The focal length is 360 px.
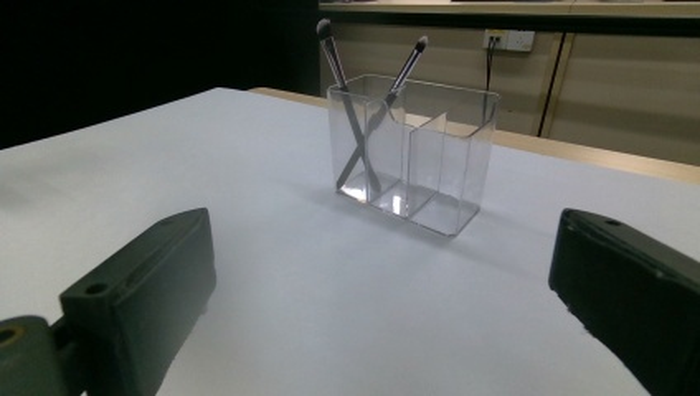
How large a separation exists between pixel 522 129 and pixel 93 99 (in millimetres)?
1437

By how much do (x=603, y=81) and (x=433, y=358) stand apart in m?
1.404

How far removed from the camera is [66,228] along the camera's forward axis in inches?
12.35

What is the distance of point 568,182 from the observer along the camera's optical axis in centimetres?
34.5

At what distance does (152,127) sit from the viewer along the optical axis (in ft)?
1.726

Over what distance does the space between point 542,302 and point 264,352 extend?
0.561ft

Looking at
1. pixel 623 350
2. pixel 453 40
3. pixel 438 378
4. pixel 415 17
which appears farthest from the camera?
pixel 453 40

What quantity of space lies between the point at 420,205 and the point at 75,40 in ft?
2.821

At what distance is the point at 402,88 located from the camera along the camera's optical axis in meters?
0.310

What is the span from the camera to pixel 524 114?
1424 millimetres

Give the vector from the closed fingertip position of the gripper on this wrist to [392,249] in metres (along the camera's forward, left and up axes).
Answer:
(0.160, -0.023, -0.034)

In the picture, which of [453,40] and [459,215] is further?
[453,40]

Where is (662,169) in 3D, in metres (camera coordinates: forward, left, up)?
(0.411, -0.362, 0.032)

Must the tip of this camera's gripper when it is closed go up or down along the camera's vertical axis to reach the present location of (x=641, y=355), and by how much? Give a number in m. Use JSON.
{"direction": "down", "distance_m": 0.023}

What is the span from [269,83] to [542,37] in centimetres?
98.0

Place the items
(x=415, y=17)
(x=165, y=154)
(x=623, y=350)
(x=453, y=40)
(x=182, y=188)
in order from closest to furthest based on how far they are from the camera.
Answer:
(x=623, y=350), (x=182, y=188), (x=165, y=154), (x=415, y=17), (x=453, y=40)

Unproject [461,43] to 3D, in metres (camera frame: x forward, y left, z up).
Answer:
(1.420, -0.445, 0.610)

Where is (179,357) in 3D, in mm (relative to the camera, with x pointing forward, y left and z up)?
(202, 96, -91)

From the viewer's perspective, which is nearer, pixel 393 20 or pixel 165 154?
pixel 165 154

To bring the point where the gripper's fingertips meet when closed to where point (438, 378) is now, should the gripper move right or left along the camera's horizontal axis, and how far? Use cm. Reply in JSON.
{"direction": "right", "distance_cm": 3.7}

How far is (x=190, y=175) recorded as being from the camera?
39.2cm

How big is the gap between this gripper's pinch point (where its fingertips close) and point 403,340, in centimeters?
12.2

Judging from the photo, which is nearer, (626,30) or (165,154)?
(165,154)

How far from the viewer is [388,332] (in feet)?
0.688

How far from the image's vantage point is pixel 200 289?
8.1 centimetres

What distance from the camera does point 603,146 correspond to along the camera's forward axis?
130.2cm

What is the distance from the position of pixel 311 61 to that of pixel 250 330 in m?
1.357
